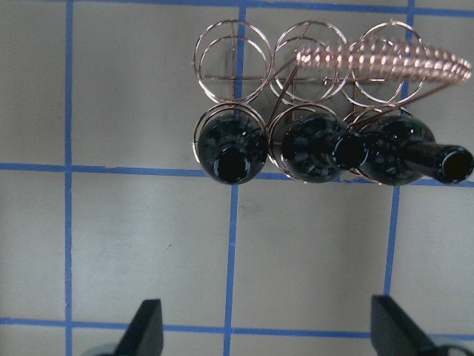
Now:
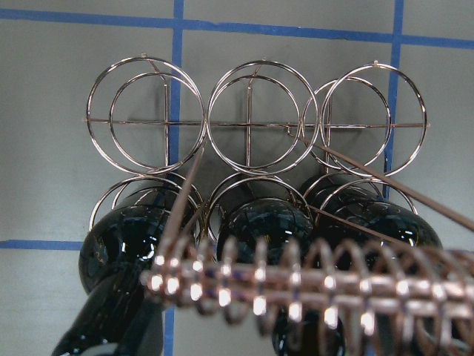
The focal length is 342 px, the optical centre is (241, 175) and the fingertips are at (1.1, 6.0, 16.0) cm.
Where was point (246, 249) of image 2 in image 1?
[301, 141]
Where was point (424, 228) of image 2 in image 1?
[426, 130]
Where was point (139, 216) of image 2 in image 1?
[231, 118]
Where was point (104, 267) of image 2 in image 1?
[218, 146]
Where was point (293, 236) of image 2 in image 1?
[335, 131]
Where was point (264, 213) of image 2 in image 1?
[313, 117]
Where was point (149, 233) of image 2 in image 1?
[241, 128]
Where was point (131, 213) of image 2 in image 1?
[224, 117]
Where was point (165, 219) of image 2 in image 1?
[248, 121]
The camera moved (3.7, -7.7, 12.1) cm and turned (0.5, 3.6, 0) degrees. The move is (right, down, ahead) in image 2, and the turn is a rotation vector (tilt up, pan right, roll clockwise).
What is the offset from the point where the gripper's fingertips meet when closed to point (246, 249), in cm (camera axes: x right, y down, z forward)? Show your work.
Match in image 1: (301, 141)
Lens distortion: small
Corrected for the turn = (301, 141) rotated by (-0.5, -3.6, 0) degrees = (279, 144)
Parallax in y = 144 - 249 = -105 px
Pixels from centre = 144 - 175 = -31 px
Depth = (focal length · move down - pixels from centre · move ahead) / parallax = (342 · (-7.7) - (-31) · 12.1) / (-105) = (-2633.4 - (-375.1)) / (-105) = -2258.3 / (-105) = 21.5 cm
Right of the camera = (x - centre x) · depth / focal length = (246 - 241) · 21.5 / 342 = 0.3 cm
Down from the camera = (y - centre y) · depth / focal length = (249 - 175) · 21.5 / 342 = 4.7 cm
Offset = (right, down, depth) - fingertips = (0.3, 4.7, 21.5) - (1.1, 6.0, 16.0) = (-0.8, -1.3, 5.5) cm
Between the fingers? no
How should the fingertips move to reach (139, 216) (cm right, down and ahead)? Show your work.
Match in image 1: (231, 118)
Lens distortion: small
Corrected for the turn = (231, 118) rotated by (-0.5, -3.6, 0) degrees = (209, 121)
Parallax in y = 121 - 216 = -95 px
Pixels from centre = 121 - 175 = -54 px
Depth = (focal length · move down - pixels from centre · move ahead) / parallax = (342 · (-7.7) - (-54) · 12.1) / (-95) = (-2633.4 - (-653.4)) / (-95) = -1980 / (-95) = 20.8 cm
Right of the camera = (x - centre x) · depth / focal length = (139 - 241) · 20.8 / 342 = -6.2 cm
Down from the camera = (y - centre y) · depth / focal length = (216 - 175) · 20.8 / 342 = 2.5 cm
Offset = (right, down, depth) - fingertips = (-6.2, 2.5, 20.8) - (1.1, 6.0, 16.0) = (-7.3, -3.5, 4.8) cm
Between the fingers? no
